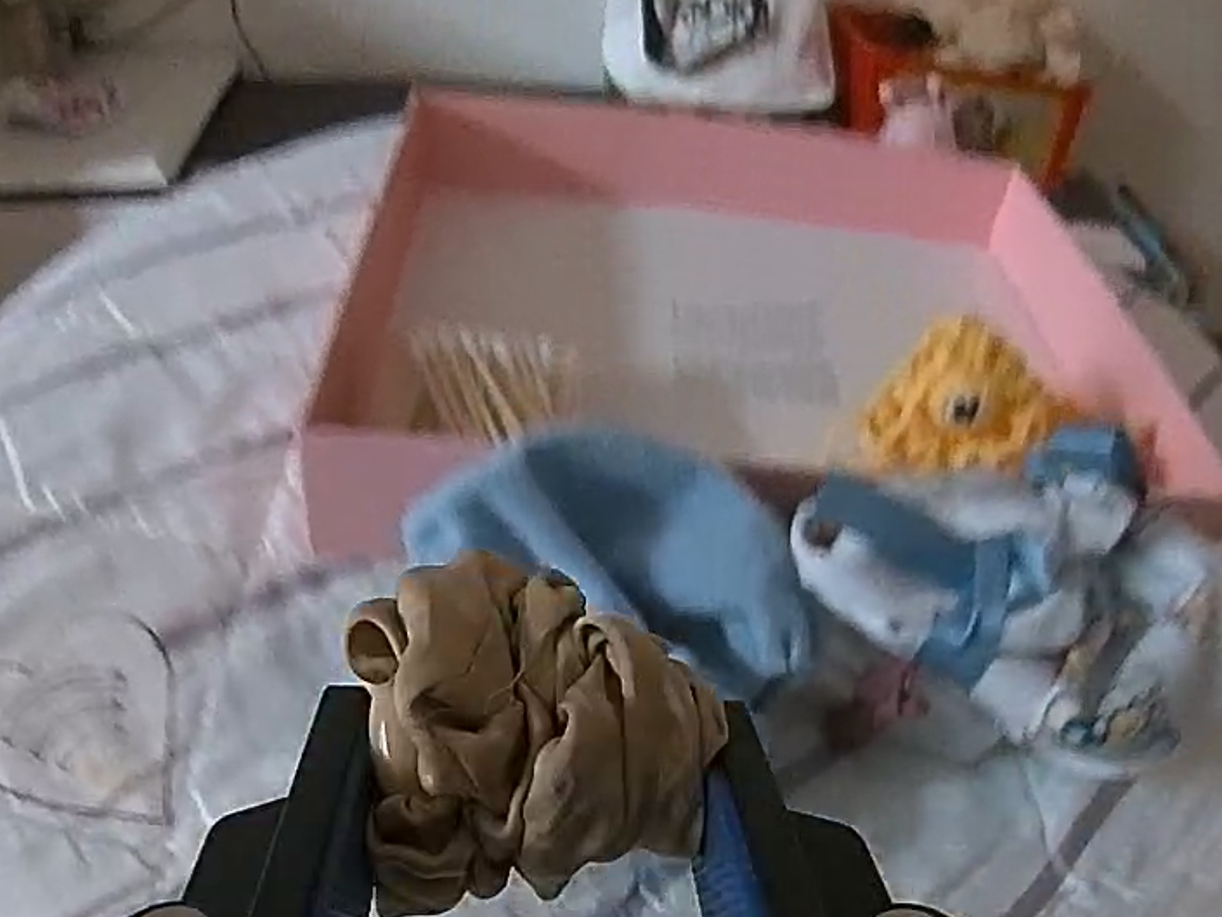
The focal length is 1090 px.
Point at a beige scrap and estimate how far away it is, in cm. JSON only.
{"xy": [538, 734], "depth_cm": 11.3}
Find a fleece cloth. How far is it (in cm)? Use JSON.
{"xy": [605, 524], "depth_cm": 29.2}
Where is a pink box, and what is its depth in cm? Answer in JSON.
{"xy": [730, 281], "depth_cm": 49.4}
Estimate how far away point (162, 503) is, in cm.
35.2
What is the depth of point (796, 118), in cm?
150.7
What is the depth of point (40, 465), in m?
0.361
